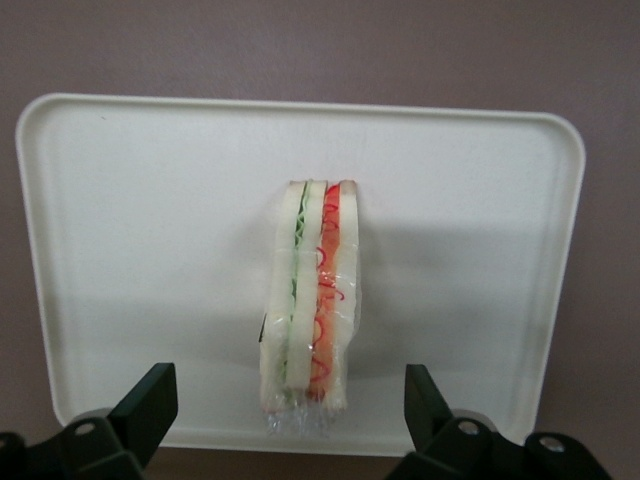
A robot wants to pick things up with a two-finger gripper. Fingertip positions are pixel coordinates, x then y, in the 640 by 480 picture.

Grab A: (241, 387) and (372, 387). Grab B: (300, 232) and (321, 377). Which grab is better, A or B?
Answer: A

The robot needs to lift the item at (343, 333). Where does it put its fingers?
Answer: [[234, 308], [389, 307]]

